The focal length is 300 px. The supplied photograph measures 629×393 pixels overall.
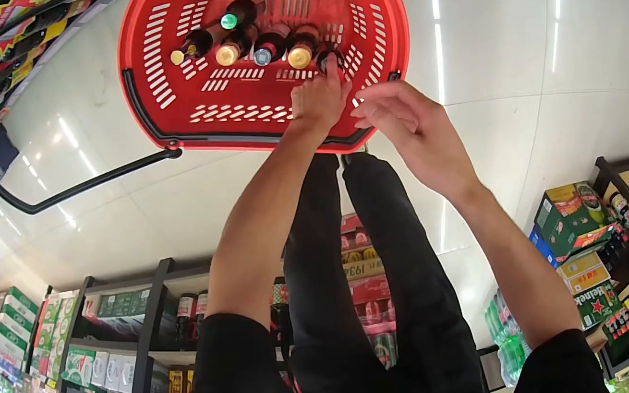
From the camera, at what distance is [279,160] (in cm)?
36.8

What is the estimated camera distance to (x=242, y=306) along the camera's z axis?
0.843 ft

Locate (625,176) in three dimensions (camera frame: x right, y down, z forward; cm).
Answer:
(132.4, -11.9, 72.7)

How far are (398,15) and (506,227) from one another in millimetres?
328

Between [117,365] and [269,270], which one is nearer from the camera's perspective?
[269,270]

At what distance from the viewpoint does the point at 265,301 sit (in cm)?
27.9

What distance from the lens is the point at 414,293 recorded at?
0.500 m

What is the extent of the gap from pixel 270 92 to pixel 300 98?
0.184m

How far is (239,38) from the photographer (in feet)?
1.621

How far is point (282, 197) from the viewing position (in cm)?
33.8

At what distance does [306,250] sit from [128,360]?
100.8cm

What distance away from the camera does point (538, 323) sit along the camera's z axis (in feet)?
0.768

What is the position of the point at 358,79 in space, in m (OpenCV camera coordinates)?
(0.084, -0.238, 0.560)

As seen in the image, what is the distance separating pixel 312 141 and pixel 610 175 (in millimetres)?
1369

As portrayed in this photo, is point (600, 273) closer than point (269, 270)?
No

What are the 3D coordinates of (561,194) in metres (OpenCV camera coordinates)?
(1.080, -0.026, 0.963)

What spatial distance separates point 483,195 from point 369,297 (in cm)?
66.2

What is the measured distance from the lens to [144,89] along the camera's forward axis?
0.449m

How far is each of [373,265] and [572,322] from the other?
0.720m

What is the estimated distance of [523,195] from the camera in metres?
1.034
